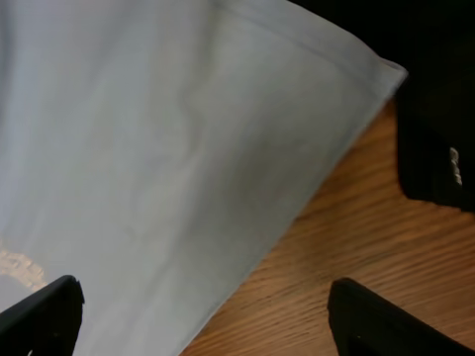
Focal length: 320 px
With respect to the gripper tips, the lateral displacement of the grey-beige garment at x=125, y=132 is 5.3 centimeters to the left.
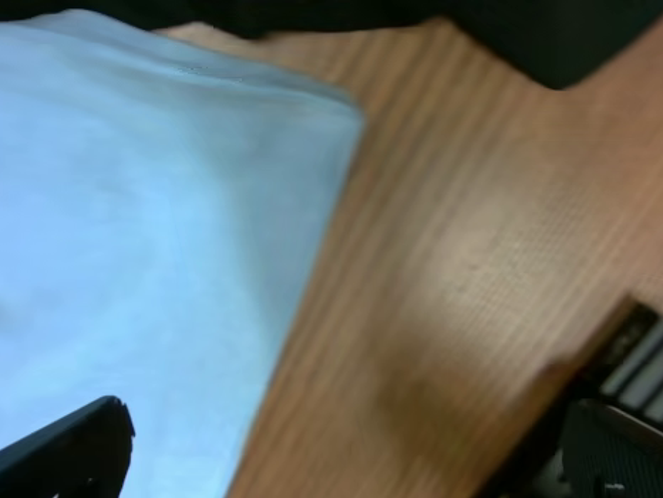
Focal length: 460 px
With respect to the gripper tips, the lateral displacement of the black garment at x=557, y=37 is 8.6 centimeters to the right.
